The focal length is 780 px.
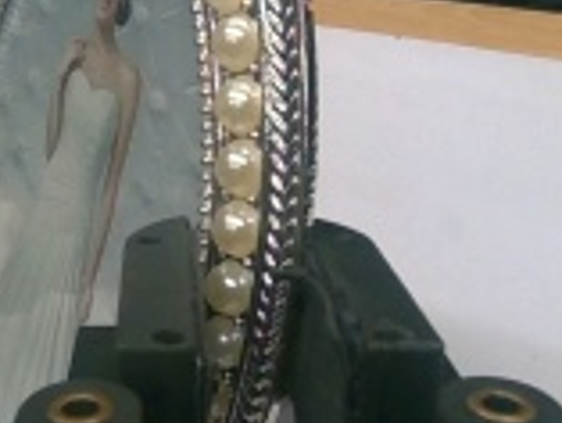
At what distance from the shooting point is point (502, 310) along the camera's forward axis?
25.8 centimetres

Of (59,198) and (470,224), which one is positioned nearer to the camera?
(59,198)

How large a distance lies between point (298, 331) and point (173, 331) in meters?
0.023

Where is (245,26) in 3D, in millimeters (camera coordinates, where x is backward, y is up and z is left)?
(-91, 21, 4)

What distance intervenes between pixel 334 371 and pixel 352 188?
0.764 feet

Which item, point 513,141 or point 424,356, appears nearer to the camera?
point 424,356

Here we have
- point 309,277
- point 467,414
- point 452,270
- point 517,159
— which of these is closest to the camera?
point 467,414

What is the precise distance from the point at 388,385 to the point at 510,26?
1.320ft

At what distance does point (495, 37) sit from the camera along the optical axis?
0.433 metres

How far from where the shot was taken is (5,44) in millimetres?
164

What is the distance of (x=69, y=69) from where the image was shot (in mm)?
146

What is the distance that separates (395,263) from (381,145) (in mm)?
76

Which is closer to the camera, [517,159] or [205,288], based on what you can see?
[205,288]

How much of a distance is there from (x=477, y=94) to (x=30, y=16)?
25.0 centimetres

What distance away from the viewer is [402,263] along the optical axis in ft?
0.905

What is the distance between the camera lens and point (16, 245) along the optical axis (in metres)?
0.162

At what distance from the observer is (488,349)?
0.804ft

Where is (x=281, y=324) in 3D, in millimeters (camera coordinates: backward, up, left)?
(-94, -13, 0)

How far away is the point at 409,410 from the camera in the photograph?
7.8cm

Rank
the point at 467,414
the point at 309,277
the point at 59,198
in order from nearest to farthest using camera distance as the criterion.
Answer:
1. the point at 467,414
2. the point at 309,277
3. the point at 59,198

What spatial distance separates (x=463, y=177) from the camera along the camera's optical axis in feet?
1.035

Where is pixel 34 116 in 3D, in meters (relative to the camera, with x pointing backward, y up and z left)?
(-0.159, 0.020, 0.052)
